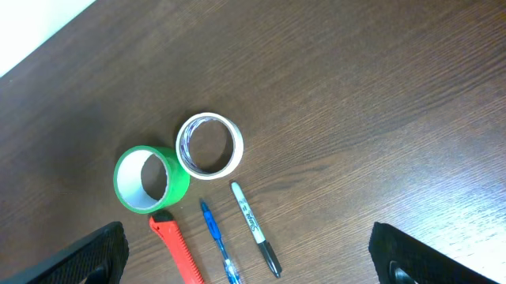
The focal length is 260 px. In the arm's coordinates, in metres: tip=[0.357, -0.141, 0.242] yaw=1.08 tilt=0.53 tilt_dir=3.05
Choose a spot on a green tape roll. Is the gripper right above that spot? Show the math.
Green tape roll: at (137, 201)
Going straight down, the gripper lands at: (294, 179)
Offset right in the picture ≈ -0.212 m
Offset up in the picture ≈ -0.035 m
Picture right, in the arm's axes = (cos(yaw), sin(yaw)) = (cos(1.08), sin(1.08)) = (0.471, 0.882)
Picture up, in the arm's axes = (-sin(yaw), cos(yaw)) = (-0.882, 0.471)
Move = offset right · picture right + offset up · picture up = -0.212 · (0.471, 0.882) + (-0.035) · (-0.882, 0.471) = (-0.069, -0.203) m
Goal = tip + move = (0.357, -0.141) + (-0.069, -0.203) = (0.288, -0.344) m
Distance to move = √((-0.069)² + (-0.203)²) = 0.214 m
Lined up (within 0.02 m)? 0.214 ≥ 0.02, so no
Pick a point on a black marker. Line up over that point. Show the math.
Black marker: at (264, 245)
Going straight down, the gripper lands at: (294, 179)
Offset right in the picture ≈ -0.038 m
Offset up in the picture ≈ -0.087 m
Picture right, in the arm's axes = (cos(yaw), sin(yaw)) = (cos(1.08), sin(1.08)) = (0.471, 0.882)
Picture up, in the arm's axes = (-sin(yaw), cos(yaw)) = (-0.882, 0.471)
Move = offset right · picture right + offset up · picture up = -0.038 · (0.471, 0.882) + (-0.087) · (-0.882, 0.471) = (0.059, -0.074) m
Goal = tip + move = (0.357, -0.141) + (0.059, -0.074) = (0.416, -0.215) m
Distance to move = √(0.059² + (-0.074)²) = 0.095 m
Lined up before moving (within 0.02 m)? 0.095 ≥ 0.02, so no
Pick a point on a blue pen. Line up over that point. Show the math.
Blue pen: at (215, 232)
Going straight down, the gripper lands at: (294, 179)
Offset right in the picture ≈ -0.106 m
Offset up in the picture ≈ -0.075 m
Picture right, in the arm's axes = (cos(yaw), sin(yaw)) = (cos(1.08), sin(1.08)) = (0.471, 0.882)
Picture up, in the arm's axes = (-sin(yaw), cos(yaw)) = (-0.882, 0.471)
Move = offset right · picture right + offset up · picture up = -0.106 · (0.471, 0.882) + (-0.075) · (-0.882, 0.471) = (0.016, -0.129) m
Goal = tip + move = (0.357, -0.141) + (0.016, -0.129) = (0.373, -0.270) m
Distance to move = √(0.016² + (-0.129)²) = 0.130 m
Lined up before moving (within 0.02 m)? 0.130 ≥ 0.02, so no
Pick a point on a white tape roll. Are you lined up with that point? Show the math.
White tape roll: at (202, 117)
Going straight down, the gripper lands at: (294, 179)
Offset right in the picture ≈ -0.123 m
Offset up in the picture ≈ 0.082 m
Picture right, in the arm's axes = (cos(yaw), sin(yaw)) = (cos(1.08), sin(1.08)) = (0.471, 0.882)
Picture up, in the arm's axes = (-sin(yaw), cos(yaw)) = (-0.882, 0.471)
Move = offset right · picture right + offset up · picture up = -0.123 · (0.471, 0.882) + 0.082 · (-0.882, 0.471) = (-0.130, -0.070) m
Goal = tip + move = (0.357, -0.141) + (-0.130, -0.070) = (0.227, -0.211) m
Distance to move = √((-0.130)² + (-0.070)²) = 0.148 m
Lined up (within 0.02 m)? 0.148 ≥ 0.02, so no
